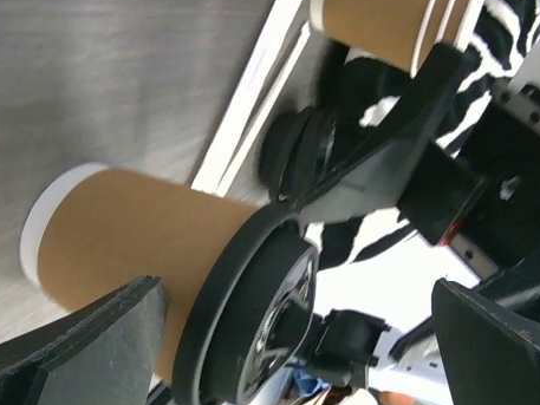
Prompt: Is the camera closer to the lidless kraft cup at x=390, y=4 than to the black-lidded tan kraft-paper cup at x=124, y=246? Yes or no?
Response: no

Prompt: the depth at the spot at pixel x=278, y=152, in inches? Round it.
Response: around 14 in

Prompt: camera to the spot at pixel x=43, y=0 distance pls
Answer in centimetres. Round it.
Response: around 16 cm

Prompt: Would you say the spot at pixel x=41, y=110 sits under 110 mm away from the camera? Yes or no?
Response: no

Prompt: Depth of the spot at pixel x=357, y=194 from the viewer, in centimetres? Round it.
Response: around 25 cm

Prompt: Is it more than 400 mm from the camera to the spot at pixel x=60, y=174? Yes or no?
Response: no

